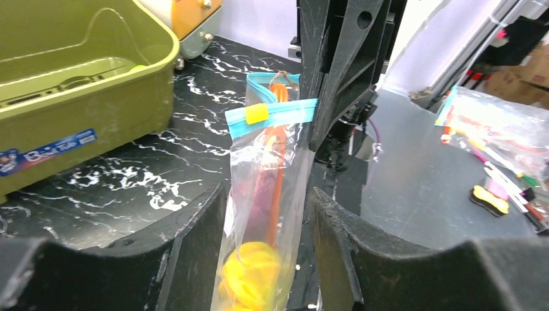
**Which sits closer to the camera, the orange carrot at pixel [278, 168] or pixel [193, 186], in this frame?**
the orange carrot at pixel [278, 168]

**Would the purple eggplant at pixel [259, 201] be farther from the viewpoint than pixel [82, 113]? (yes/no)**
no

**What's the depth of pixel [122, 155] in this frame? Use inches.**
19.1 in

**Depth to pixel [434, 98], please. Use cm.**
77.3 cm

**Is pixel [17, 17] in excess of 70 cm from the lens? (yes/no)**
no

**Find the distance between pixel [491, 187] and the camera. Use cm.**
62.1 cm

